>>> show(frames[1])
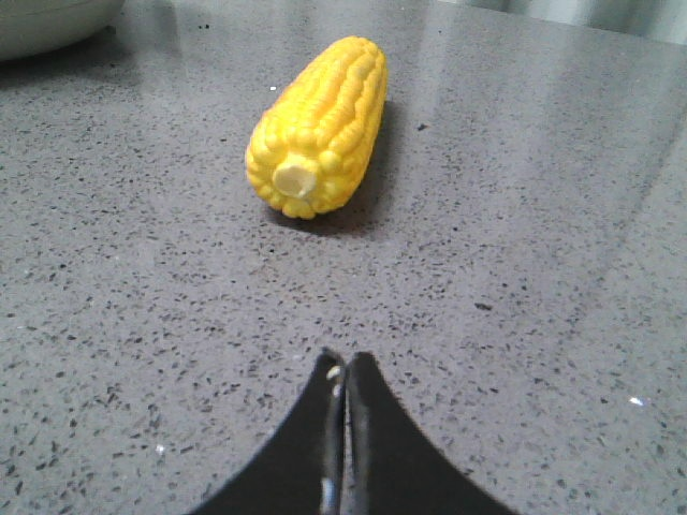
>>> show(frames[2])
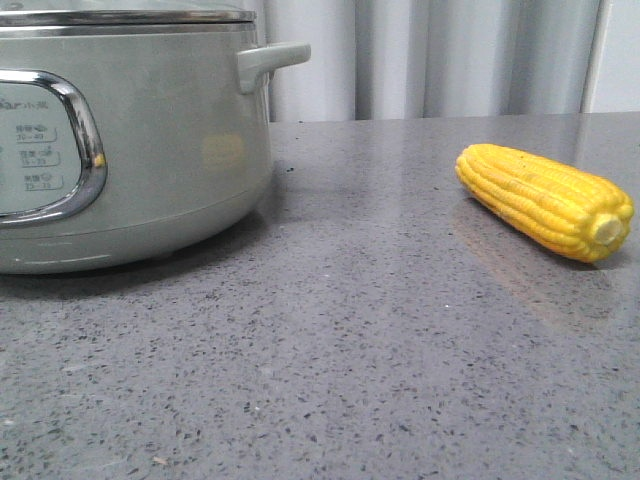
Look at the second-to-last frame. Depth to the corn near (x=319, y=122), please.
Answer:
8.2 inches.
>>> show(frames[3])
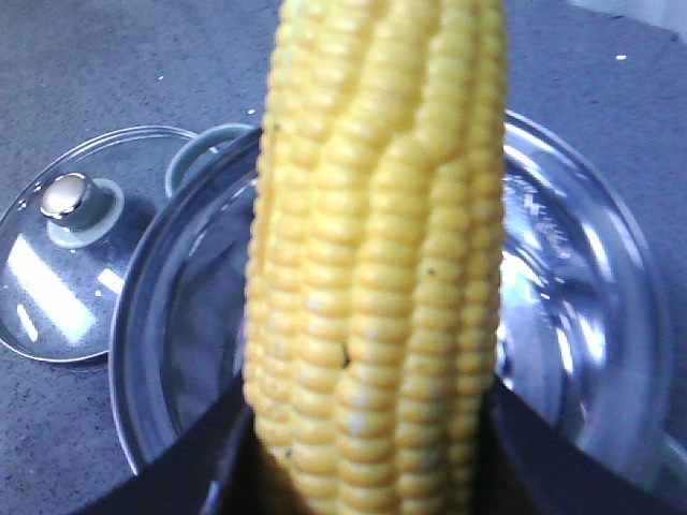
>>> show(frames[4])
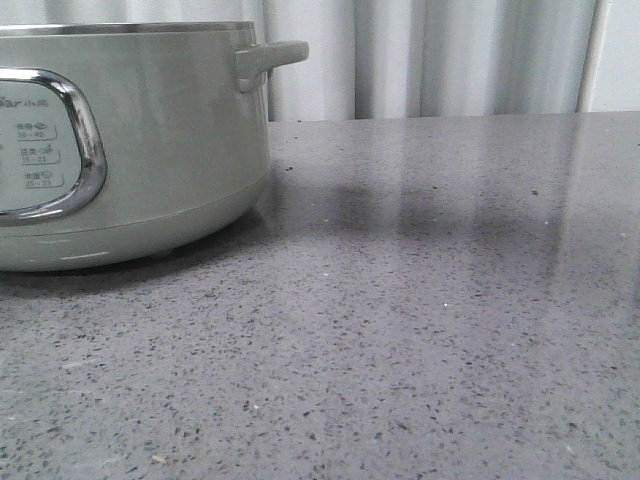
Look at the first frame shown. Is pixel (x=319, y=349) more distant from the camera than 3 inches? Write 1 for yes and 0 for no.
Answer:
1
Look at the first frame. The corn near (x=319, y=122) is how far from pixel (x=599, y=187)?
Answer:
6.6 inches.
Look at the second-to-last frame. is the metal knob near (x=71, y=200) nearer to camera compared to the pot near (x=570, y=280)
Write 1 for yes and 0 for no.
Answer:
0
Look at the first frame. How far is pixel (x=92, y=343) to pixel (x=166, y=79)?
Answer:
8.8 inches.
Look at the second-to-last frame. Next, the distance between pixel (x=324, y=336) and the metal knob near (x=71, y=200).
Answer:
16.4 inches.
